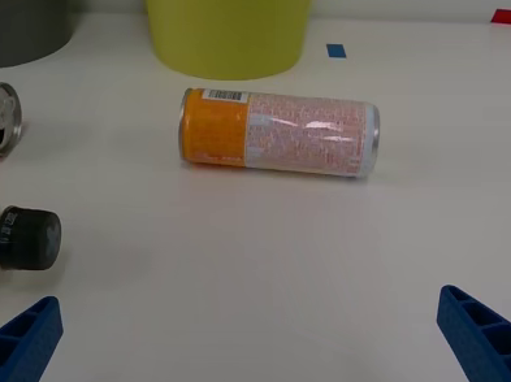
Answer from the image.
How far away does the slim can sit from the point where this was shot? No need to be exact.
That's 34 centimeters.

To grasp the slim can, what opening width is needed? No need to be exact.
My estimate is 5 centimeters.

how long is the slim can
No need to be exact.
Roughly 13 centimeters at its longest.

